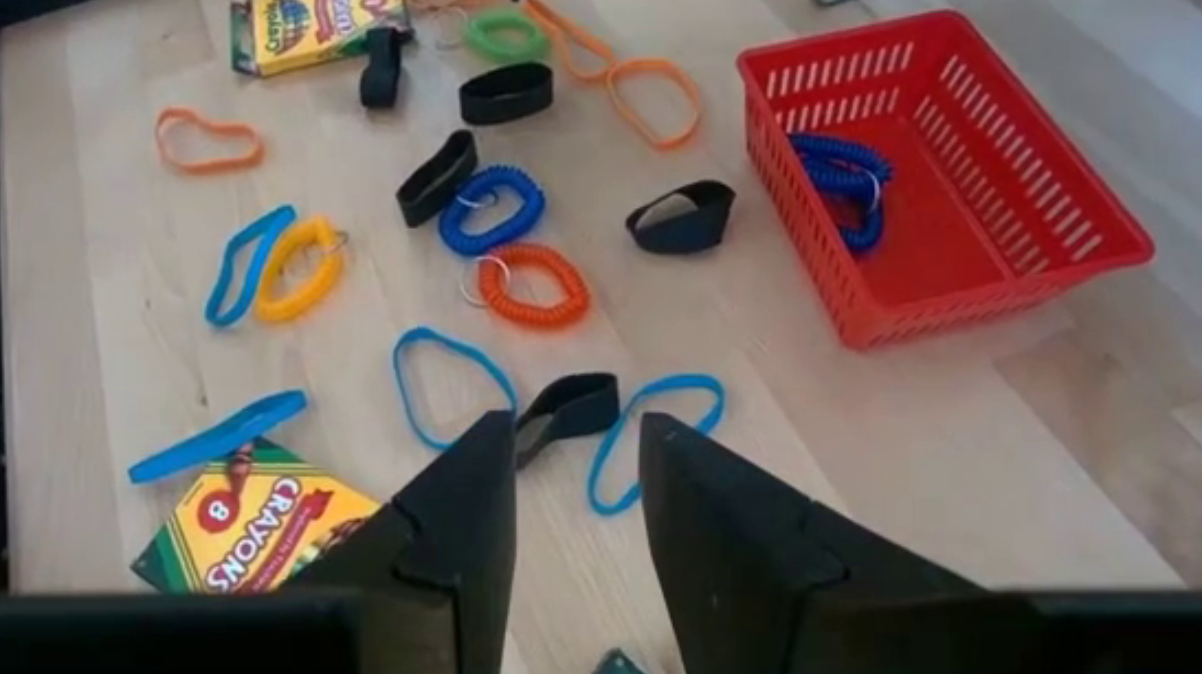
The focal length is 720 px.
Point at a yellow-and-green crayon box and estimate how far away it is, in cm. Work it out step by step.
Pixel: (299, 27)
Endpoints: (231, 42), (402, 3)
Size in pixels = sqrt((402 - 231)^2 + (42 - 3)^2) = 175 px
Actual size ≈ 11.2 cm
Depth = focal length * actual size / size in pixels = 720 * 11.2 / 175 = 46.1 cm
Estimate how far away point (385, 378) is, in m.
0.331
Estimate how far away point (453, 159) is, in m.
0.380
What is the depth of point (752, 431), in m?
0.303
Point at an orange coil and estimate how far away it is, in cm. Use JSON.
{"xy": [519, 255], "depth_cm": 35.5}
